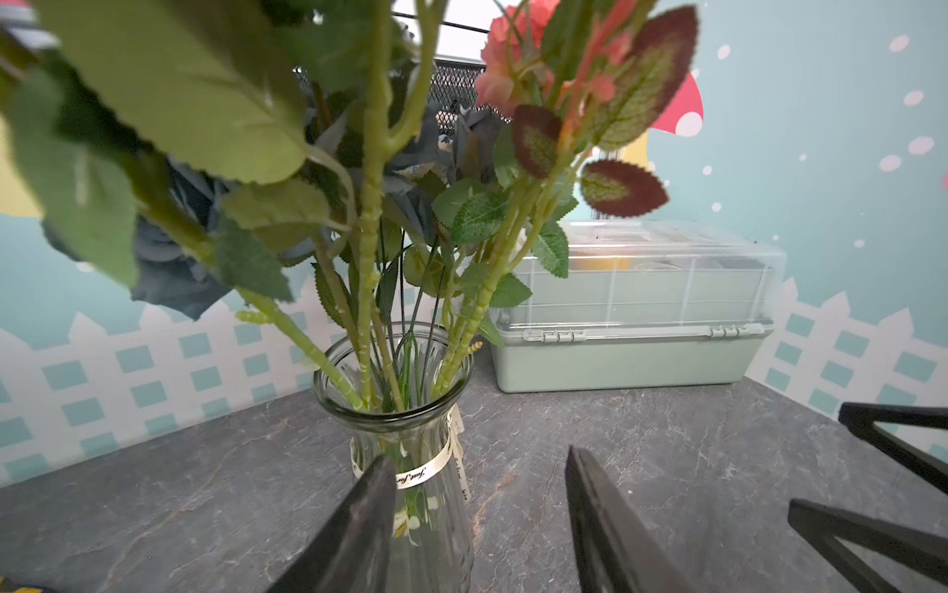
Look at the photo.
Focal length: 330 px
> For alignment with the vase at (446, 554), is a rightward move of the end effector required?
no
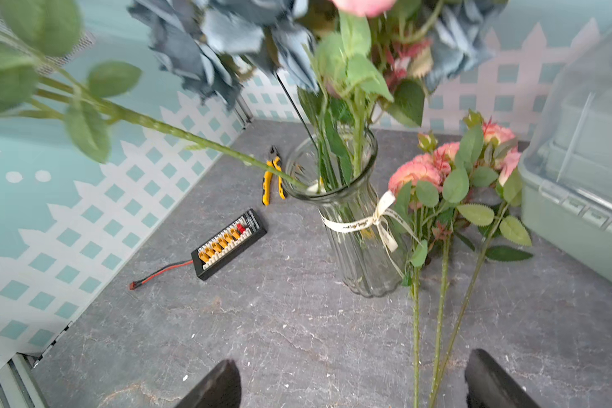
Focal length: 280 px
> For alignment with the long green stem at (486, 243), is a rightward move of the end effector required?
yes
